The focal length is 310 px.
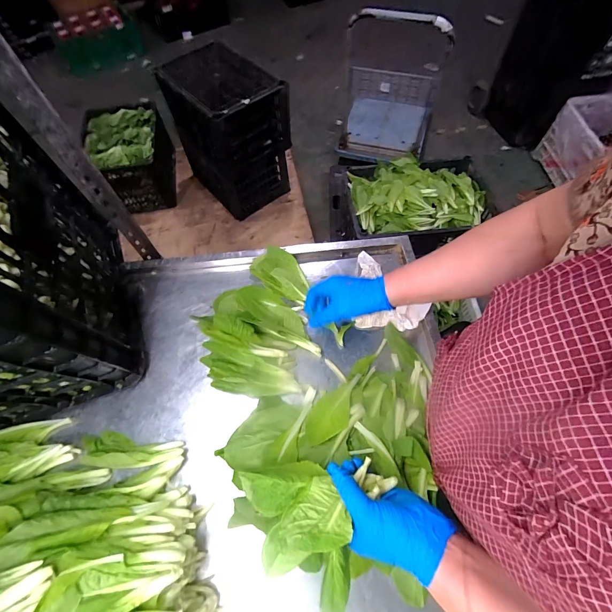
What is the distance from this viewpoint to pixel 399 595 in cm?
39.8

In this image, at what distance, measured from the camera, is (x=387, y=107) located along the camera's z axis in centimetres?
165.1

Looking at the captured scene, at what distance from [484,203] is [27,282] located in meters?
1.128

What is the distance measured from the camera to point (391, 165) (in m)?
1.036

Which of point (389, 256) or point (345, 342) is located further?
point (389, 256)

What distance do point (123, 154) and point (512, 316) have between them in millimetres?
1497

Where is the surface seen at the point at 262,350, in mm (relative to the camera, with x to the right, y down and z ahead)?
(-72, 75, 517)

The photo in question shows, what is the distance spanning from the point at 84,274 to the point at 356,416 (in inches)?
18.08

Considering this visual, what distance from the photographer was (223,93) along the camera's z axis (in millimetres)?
1039

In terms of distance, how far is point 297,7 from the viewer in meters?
1.990

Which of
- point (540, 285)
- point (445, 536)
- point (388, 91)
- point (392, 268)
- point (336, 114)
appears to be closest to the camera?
point (540, 285)

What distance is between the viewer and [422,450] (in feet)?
1.456

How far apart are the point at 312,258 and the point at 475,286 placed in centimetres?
31.3

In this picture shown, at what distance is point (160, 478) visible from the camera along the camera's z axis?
1.451ft

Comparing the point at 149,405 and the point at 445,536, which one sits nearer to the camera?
the point at 445,536

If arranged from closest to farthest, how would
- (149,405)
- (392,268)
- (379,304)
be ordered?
(379,304) → (149,405) → (392,268)

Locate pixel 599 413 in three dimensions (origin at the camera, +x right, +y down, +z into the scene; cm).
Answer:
(16.8, 6.2, 17.7)

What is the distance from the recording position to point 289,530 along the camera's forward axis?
1.114 ft

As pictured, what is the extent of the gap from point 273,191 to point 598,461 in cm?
147.8

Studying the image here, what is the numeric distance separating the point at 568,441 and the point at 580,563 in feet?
0.216

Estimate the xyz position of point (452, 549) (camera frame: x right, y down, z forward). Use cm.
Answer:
(14.0, 23.3, 29.6)

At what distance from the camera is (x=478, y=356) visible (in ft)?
0.886

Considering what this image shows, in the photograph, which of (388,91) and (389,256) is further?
(388,91)
